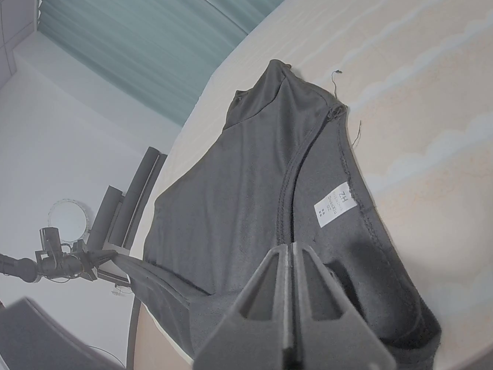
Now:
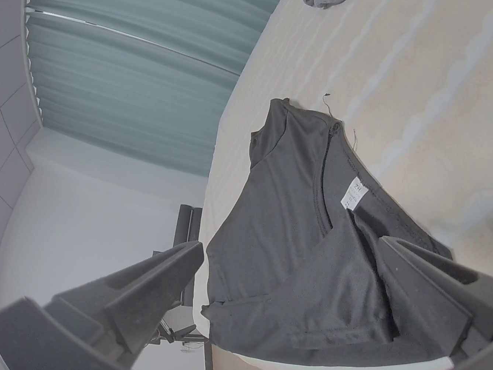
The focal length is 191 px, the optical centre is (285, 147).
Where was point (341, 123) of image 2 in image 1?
[345, 108]
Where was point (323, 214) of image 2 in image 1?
[286, 213]
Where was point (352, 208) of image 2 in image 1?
[326, 221]
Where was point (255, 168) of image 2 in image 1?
[227, 131]
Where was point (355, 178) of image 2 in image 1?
[344, 184]
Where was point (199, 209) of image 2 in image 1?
[164, 157]
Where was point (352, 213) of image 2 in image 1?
[324, 227]
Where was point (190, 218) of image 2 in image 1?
[155, 163]
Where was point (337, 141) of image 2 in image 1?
[334, 128]
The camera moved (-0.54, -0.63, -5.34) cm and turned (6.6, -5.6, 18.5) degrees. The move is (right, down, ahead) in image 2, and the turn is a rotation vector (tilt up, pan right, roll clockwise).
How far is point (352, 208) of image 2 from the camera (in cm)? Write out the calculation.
Match in image 1: (326, 221)
Lens distortion: small
Corrected for the turn = (326, 221) rotated by (-6.6, 5.6, -18.5) degrees = (375, 228)
Parallax in x = 375 - 352 = 23 px
Pixels from centre = 375 - 285 = 90 px
Depth = (focal length * move right - pixels from centre * move ahead) / parallax = (191 * (-0.54) - 90 * (-5.34)) / 23 = (-103.14 - (-480.6)) / 23 = 377.46 / 23 = 16.4 cm
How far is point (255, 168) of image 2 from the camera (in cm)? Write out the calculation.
Match in image 1: (227, 131)
Lens distortion: small
Corrected for the turn = (227, 131) rotated by (-6.6, 5.6, -18.5) degrees = (248, 169)
Parallax in x = 248 - 255 = -7 px, too small to triangulate
Depth: about 41.9 cm
